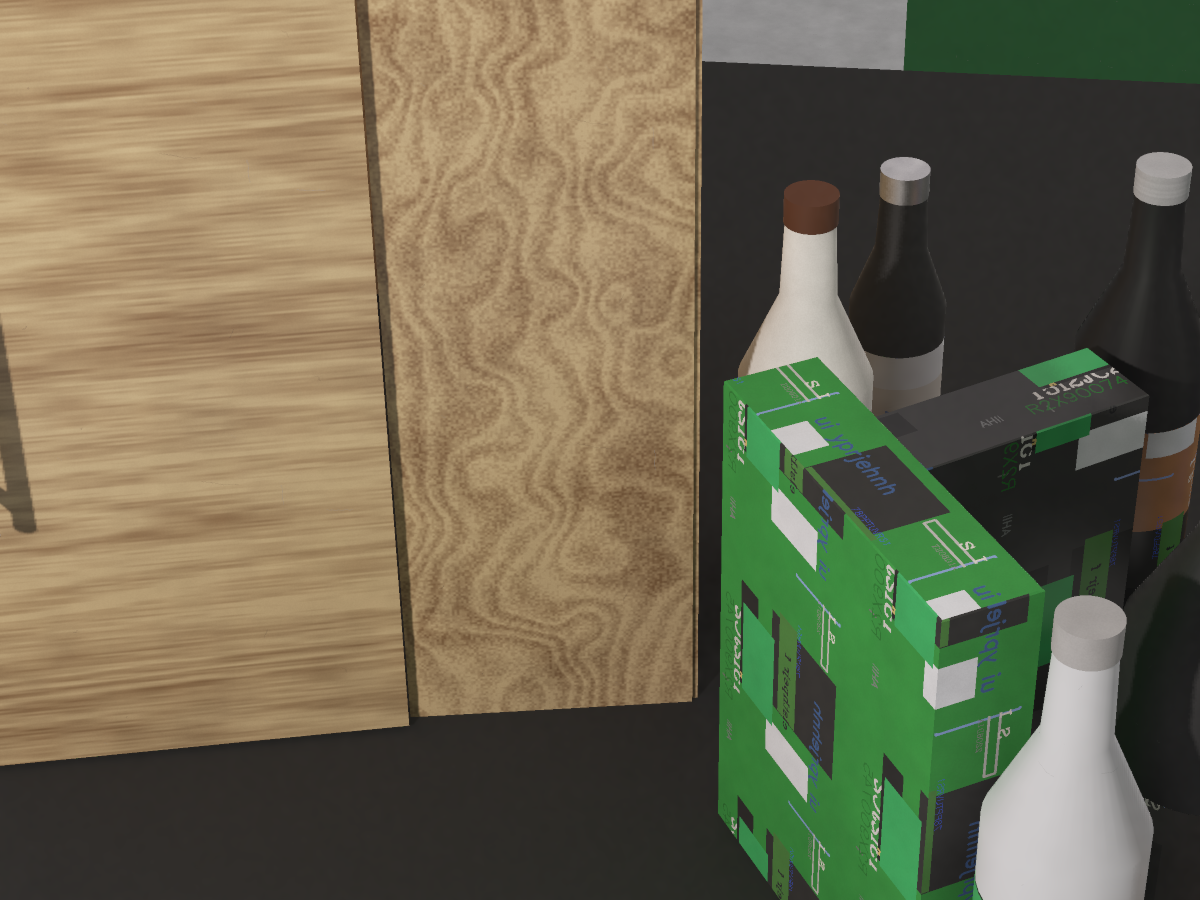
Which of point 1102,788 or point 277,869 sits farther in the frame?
point 277,869

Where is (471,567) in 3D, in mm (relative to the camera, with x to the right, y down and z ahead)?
(-72, 66, 1442)

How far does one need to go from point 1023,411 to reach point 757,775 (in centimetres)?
24.3

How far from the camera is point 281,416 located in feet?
4.46

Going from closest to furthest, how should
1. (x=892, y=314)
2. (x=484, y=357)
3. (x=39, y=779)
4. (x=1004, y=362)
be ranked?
1. (x=484, y=357)
2. (x=39, y=779)
3. (x=892, y=314)
4. (x=1004, y=362)

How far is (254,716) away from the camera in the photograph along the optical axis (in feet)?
4.83

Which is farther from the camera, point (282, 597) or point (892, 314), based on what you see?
point (892, 314)

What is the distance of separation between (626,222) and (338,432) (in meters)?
0.19

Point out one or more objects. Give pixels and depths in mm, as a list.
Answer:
- bottle [1070, 781]: 1109 mm

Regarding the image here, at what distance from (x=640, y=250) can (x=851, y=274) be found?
0.59m

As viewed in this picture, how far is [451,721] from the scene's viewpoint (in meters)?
1.50

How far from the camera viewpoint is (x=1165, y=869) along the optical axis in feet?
4.00

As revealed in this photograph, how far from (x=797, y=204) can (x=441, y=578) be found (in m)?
0.29

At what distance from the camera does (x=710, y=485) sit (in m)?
1.69

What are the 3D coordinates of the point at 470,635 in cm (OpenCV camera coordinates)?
(-7.4, 10.5, 146.9)

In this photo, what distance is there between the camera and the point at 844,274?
6.251 ft

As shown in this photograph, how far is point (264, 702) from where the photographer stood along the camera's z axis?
57.71 inches

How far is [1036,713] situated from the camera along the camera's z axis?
58.81 inches
